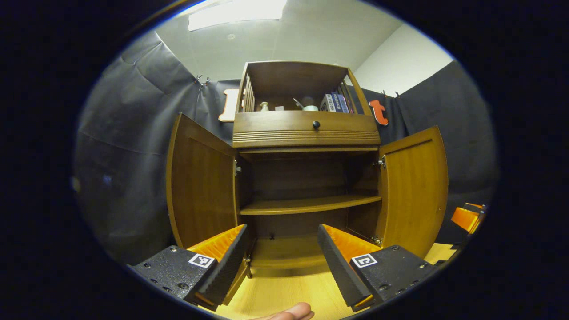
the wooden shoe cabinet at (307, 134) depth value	45 cm
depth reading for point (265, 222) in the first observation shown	79 cm
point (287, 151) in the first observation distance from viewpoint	45 cm
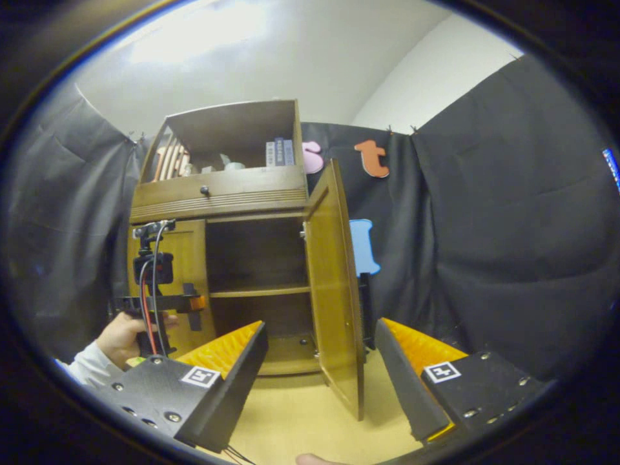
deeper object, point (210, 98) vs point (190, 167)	point (210, 98)
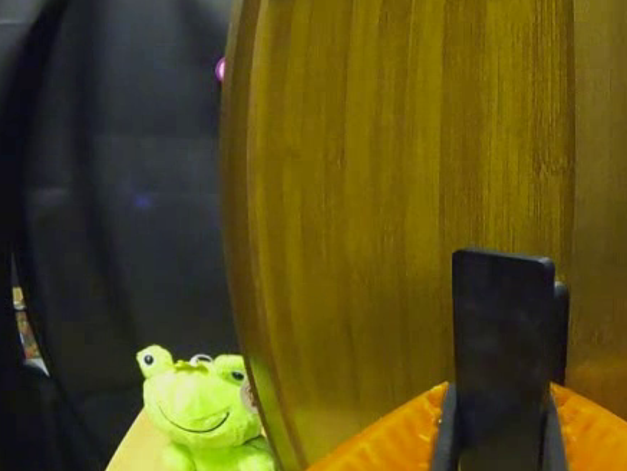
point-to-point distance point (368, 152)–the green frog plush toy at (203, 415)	40 cm
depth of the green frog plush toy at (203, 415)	46 cm
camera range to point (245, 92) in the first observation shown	62 cm
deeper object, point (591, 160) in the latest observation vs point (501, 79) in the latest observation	point (501, 79) in the latest observation
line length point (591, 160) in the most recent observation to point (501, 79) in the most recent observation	5 cm
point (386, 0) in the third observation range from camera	18 cm
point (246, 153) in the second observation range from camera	97 cm
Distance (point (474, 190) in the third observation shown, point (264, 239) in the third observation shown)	17 cm
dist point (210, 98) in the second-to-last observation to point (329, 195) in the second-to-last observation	240 cm
